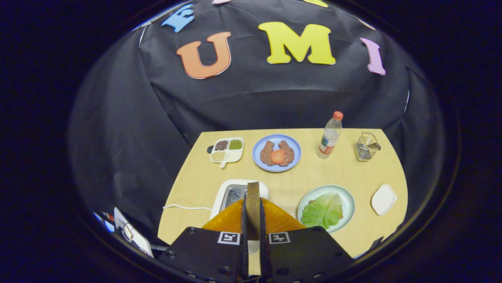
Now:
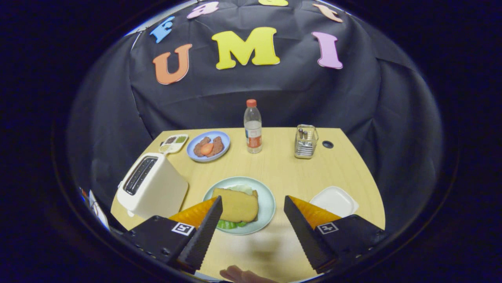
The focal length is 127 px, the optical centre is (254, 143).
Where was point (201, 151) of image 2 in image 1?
[271, 159]
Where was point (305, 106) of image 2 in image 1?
[352, 107]
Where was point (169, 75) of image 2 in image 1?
[204, 68]
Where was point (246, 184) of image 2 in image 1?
[332, 191]
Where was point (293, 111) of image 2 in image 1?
[342, 110]
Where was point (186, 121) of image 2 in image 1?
[231, 120]
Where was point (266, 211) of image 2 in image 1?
[347, 211]
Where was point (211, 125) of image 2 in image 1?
[262, 125]
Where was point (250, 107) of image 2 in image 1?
[336, 119]
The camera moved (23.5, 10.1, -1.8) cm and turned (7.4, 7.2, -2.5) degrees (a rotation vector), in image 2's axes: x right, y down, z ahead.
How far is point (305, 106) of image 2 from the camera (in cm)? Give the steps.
Match in image 1: (352, 107)
Lens distortion: too large to triangulate
Depth ≈ 69.8 cm
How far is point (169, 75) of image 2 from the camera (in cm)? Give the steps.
Match in image 1: (204, 68)
Lens distortion: too large to triangulate
Depth ≈ 55.1 cm
